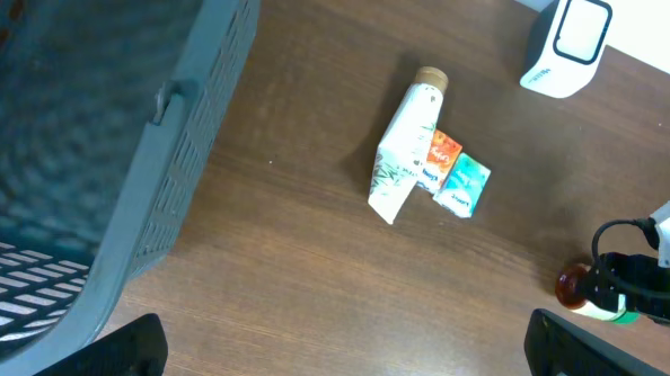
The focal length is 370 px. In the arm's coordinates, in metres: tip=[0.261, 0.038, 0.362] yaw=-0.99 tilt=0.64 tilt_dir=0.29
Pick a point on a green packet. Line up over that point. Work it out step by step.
Green packet: pixel (458, 195)
Where the gripper would land: (285, 274)
Offset right in the image ≈ 0.222 m
Offset up in the image ≈ 0.104 m
Image right, in the arm's axes = (cos(yaw), sin(yaw)) = (cos(-0.99), sin(-0.99)) = (0.549, -0.836)
Image up, in the arm's axes = (-sin(yaw), cos(yaw)) = (0.836, 0.549)
Move = offset right · image right + offset up · image up = 0.222 · (0.549, -0.836) + 0.104 · (0.836, 0.549) = (0.209, -0.128) m
Goal = tip + move = (0.261, 0.038) + (0.209, -0.128) = (0.470, -0.090) m
Distance to move = √(0.209² + (-0.128)²) = 0.245 m
Lined up before moving (within 0.02 m)? 0.245 ≥ 0.02, so no
